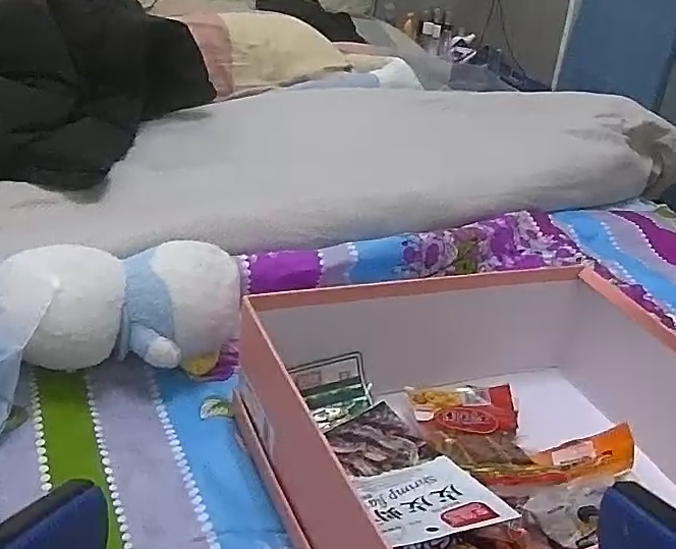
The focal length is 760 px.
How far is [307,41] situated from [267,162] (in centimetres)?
52.7

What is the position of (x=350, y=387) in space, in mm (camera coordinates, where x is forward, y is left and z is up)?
(647, -11, -96)

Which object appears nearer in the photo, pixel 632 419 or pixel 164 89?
pixel 632 419

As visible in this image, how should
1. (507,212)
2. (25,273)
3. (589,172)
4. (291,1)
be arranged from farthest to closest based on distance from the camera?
(291,1)
(589,172)
(507,212)
(25,273)

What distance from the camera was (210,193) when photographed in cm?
88.0

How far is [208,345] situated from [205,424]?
0.072 metres

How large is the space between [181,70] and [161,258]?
50.1 centimetres

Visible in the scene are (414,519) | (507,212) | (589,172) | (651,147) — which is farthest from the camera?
(651,147)

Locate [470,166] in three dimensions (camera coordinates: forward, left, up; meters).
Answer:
(1.033, -0.182, 0.149)

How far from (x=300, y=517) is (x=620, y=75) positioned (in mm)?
1809

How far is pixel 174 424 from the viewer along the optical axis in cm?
61.0

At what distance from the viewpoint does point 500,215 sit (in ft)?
3.349

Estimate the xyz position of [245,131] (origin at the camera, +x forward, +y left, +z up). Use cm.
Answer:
(107.5, 13.2, 20.4)

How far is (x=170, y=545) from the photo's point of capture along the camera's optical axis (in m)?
0.493

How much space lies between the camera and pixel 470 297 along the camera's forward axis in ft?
2.176

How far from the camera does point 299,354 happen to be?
2.047 feet

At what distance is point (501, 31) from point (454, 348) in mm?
1905

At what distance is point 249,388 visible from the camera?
0.581 metres

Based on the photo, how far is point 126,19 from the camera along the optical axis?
1025mm

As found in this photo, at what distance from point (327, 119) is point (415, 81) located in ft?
1.278

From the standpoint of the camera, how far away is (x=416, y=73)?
1.506 m

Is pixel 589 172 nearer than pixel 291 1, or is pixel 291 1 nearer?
pixel 589 172

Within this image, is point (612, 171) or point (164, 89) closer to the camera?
point (164, 89)
